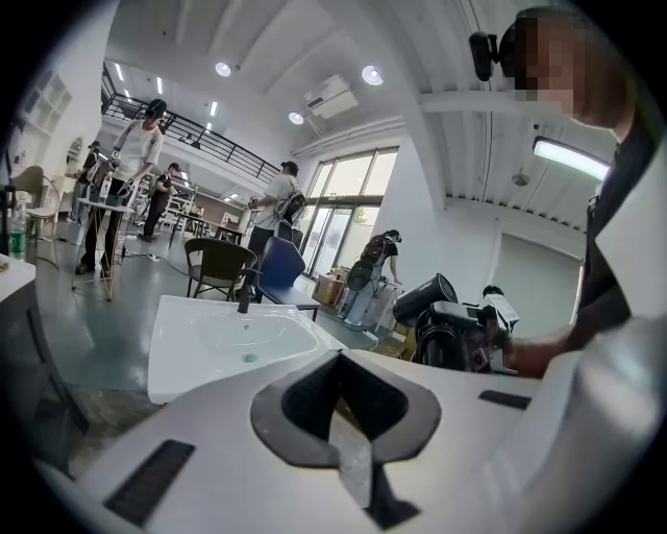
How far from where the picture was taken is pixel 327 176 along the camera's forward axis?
511.4cm

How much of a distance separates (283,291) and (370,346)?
1257 mm

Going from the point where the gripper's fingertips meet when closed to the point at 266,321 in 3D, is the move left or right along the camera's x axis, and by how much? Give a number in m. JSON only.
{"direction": "left", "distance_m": 0.289}

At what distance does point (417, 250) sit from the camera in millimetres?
2658

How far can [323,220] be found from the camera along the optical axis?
479.3cm

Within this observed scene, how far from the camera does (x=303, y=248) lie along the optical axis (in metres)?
5.117

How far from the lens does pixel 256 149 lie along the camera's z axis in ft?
15.430

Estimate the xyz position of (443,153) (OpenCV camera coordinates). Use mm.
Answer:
(1407, -1506, 1549)

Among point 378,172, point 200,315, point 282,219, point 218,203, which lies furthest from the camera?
point 218,203

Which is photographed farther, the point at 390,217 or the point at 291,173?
the point at 390,217

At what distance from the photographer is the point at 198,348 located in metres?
0.319

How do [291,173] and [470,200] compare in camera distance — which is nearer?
[291,173]

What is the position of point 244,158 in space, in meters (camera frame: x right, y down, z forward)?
(-3.353, -4.066, 4.594)

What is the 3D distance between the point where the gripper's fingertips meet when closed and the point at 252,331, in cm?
52.7

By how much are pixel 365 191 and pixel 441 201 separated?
2248 millimetres

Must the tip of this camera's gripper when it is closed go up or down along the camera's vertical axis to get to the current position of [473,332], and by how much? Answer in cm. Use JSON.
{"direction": "down", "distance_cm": 4.7}

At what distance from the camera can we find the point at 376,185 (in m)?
3.802

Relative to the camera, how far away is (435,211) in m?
2.535

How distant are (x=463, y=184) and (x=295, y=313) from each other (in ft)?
9.487

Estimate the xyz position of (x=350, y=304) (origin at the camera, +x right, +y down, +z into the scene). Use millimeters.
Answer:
(223, 532, 2324)

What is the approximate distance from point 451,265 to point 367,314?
1.627m

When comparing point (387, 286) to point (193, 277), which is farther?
point (387, 286)

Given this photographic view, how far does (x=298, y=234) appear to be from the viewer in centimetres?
485.9

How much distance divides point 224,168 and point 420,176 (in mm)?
5961

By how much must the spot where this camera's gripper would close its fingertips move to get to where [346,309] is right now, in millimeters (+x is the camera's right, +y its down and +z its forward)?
(154, 565, 2237)

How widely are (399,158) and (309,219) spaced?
3345 millimetres

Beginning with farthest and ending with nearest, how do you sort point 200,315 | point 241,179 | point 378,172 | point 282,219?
point 241,179, point 378,172, point 282,219, point 200,315
